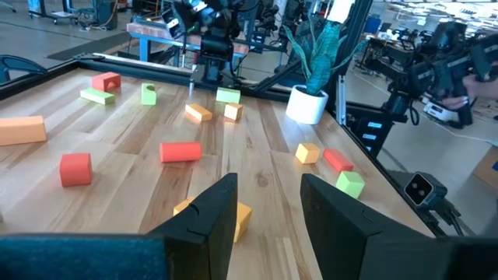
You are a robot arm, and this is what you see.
**Question:** Relative to the red bar located at (177, 152), how far left/right, up/down and forward/back is the orange block located at (21, 129), using the camera's directions? In mm, please.
**Answer:** 213 mm left, 33 mm up and 35 mm back

**Question:** Which way across the photo must the yellow-green block located at (350, 183) be dragged so that it reaches the red bar? Answer right or left.
**Answer:** Left

**Question:** i'm wondering: would 600 mm forward take the fingertips past the yellow-green block located at (350, 183)? Return a boolean.
**Answer:** True

